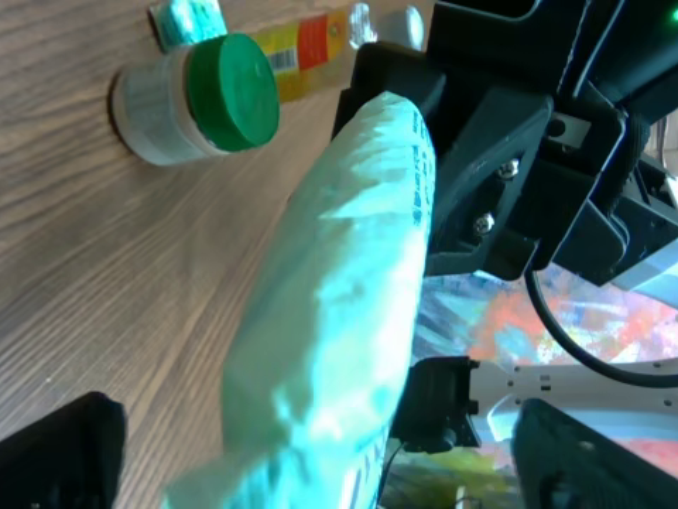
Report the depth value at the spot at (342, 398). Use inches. About 2.5 in.
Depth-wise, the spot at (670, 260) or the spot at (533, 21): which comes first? It's the spot at (533, 21).
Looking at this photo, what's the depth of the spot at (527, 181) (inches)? Somewhere near 6.9 in.
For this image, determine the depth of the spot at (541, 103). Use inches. It's about 5.7 in away.
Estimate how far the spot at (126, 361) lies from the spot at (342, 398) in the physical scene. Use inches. 9.8 in or so.
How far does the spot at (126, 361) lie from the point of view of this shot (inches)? Depth: 10.7 in.
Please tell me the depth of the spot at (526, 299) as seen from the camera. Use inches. Estimated at 40.7 in.
